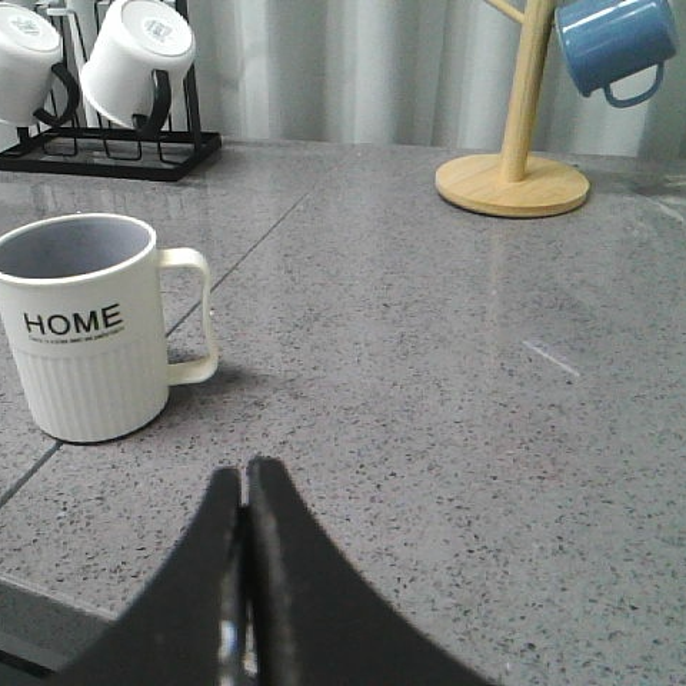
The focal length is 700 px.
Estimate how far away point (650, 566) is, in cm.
27.8
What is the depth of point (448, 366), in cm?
40.4
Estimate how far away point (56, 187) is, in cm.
71.2
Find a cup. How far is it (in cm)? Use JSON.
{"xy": [107, 317], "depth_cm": 32.8}
